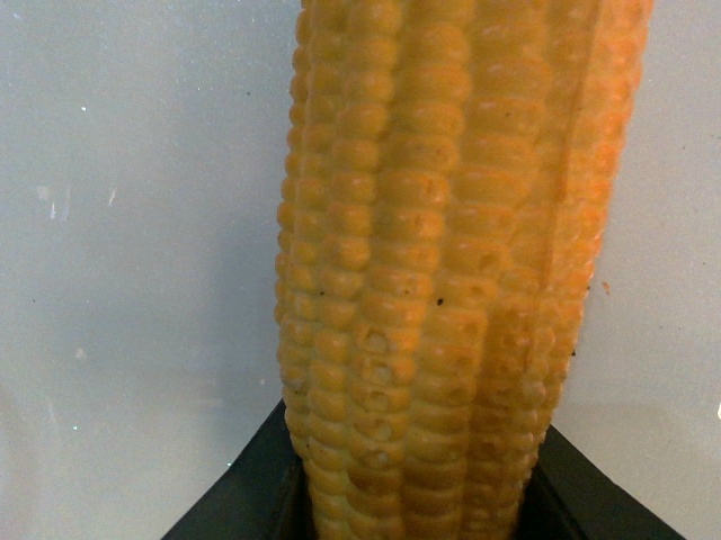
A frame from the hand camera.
Prompt: Using depth, how far is point [86, 63] from point [684, 228] in mm?
Response: 143 mm

Prompt: What distance is there between point [71, 88] and point [225, 200] in mm?
Response: 45 mm

Prompt: How far from the camera would you say point [29, 441] is in mm?
Response: 122 mm

